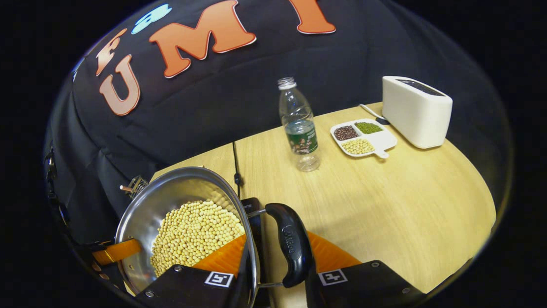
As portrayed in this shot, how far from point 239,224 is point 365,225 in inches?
8.06

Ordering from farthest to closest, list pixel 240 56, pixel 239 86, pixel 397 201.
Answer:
pixel 239 86 → pixel 240 56 → pixel 397 201

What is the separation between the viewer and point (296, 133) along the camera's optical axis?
0.293m

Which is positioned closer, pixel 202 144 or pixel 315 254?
pixel 315 254

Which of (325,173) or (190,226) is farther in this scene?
(325,173)

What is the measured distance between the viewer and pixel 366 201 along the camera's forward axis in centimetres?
24.4

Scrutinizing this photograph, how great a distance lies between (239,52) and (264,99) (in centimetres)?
22.0

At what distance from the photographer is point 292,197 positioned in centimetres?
31.2

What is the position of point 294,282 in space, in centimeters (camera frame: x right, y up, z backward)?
(1.3, -9.0, -6.7)

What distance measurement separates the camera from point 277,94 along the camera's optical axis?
543 millimetres

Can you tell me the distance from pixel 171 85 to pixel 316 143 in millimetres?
530

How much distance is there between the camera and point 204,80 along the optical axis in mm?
452

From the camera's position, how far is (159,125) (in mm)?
505

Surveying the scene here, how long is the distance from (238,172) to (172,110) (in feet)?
1.231

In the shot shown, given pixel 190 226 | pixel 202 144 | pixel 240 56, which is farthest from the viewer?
pixel 202 144

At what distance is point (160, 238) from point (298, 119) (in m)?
0.338

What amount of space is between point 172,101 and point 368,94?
814mm

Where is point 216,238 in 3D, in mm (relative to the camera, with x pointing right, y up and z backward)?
(-71, -118, -162)

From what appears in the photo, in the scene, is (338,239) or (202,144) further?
(202,144)

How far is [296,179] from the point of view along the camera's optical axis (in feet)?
1.152

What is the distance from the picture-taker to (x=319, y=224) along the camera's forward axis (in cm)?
24.4

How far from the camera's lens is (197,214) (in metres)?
0.197

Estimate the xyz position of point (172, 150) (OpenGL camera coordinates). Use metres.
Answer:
(-0.434, 0.026, -0.586)
